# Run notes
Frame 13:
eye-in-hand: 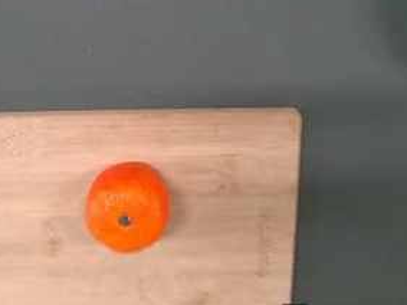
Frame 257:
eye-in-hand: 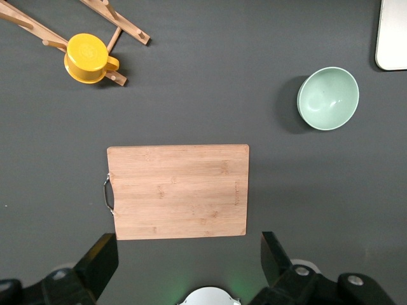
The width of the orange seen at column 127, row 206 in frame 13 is 0.066 m.
